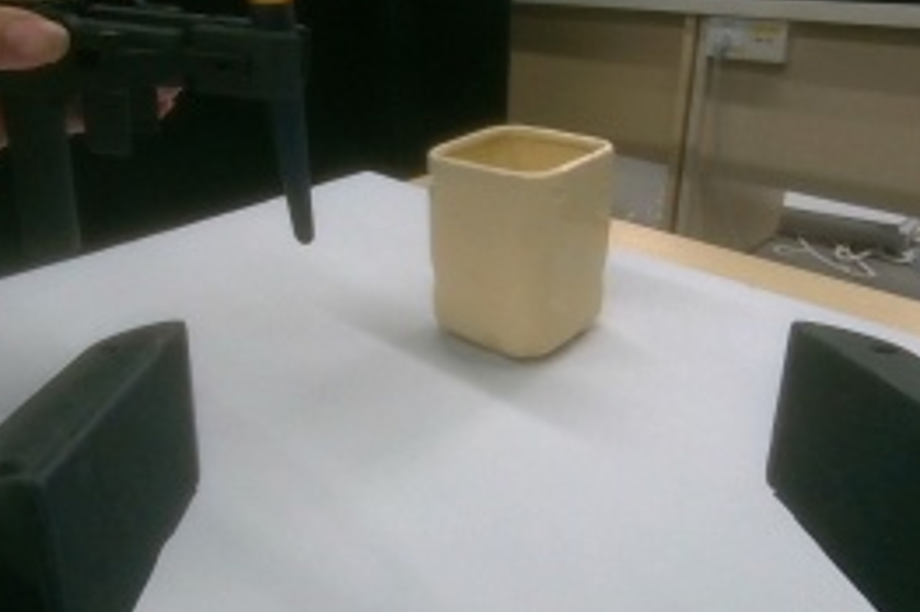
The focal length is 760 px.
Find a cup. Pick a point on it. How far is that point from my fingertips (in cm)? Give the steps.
Where the fingertips would meet: pixel (471, 355), depth ~ 11.2 cm
Cup: pixel (519, 243), depth ~ 38.5 cm
Ahead = object depth - fingertip depth = 38.5 - 11.2 = 27.3 cm
Right of the fingertips ~ 4.6 cm
Down from the fingertips ~ -4.1 cm
Distance = sqrt(ahead**2 + right**2 + down**2) = sqrt(27.3**2 + 4.6**2 + (-4.1)**2) = 28.0 cm
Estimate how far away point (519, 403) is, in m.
0.391
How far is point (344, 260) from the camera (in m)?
0.558
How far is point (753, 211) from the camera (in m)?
2.064
